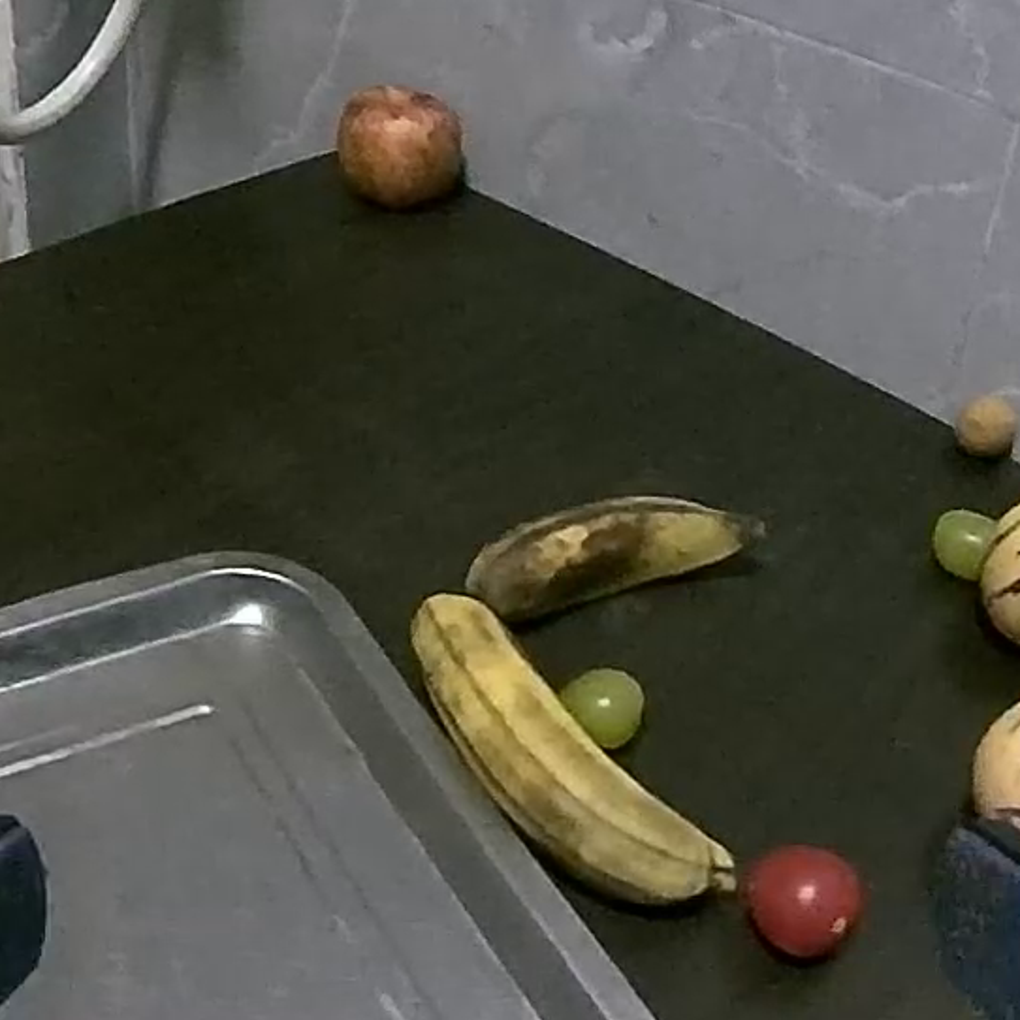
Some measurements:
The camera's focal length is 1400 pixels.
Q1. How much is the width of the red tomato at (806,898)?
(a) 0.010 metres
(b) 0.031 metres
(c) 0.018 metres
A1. b

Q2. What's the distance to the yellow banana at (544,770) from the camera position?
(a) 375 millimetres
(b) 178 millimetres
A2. a

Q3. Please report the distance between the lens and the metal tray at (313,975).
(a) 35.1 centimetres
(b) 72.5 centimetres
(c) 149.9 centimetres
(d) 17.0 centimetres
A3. a

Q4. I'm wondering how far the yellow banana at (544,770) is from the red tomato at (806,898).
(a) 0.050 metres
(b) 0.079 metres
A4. b

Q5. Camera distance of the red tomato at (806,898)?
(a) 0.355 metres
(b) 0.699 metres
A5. a

